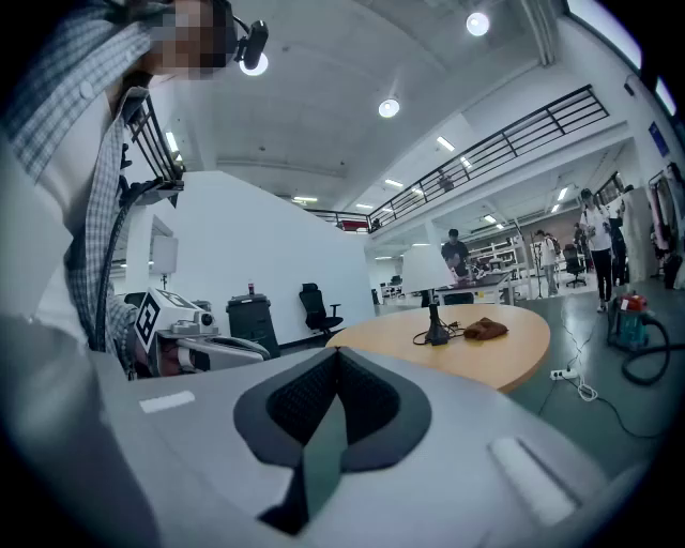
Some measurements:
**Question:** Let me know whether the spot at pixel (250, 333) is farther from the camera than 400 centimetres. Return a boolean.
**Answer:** false

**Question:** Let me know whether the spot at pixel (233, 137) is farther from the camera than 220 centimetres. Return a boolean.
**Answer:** true

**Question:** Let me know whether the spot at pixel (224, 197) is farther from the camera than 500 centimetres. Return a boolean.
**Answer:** false

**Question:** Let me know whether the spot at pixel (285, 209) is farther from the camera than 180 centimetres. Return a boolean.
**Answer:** true

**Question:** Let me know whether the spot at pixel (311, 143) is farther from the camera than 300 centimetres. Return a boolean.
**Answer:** true

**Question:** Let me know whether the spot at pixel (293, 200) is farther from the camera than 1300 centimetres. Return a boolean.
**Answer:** false

